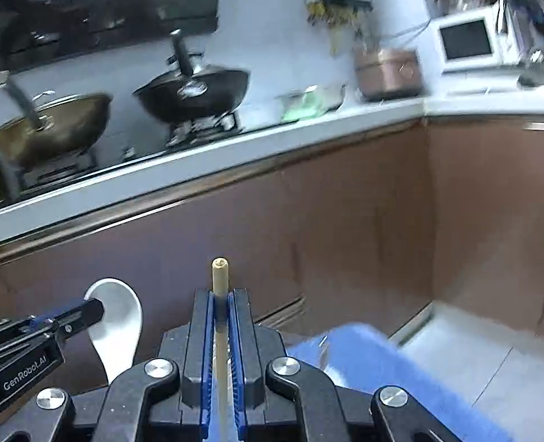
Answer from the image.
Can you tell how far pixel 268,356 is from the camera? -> ~8.7 centimetres
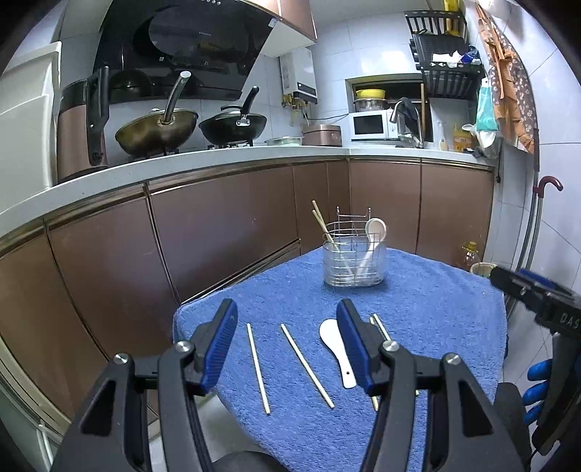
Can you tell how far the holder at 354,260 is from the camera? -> ~46.3 centimetres
